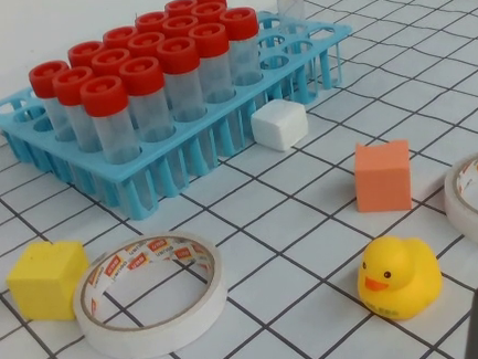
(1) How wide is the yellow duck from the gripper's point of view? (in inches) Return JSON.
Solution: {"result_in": 2.0}
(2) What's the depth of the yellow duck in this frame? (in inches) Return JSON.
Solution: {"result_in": 14.8}
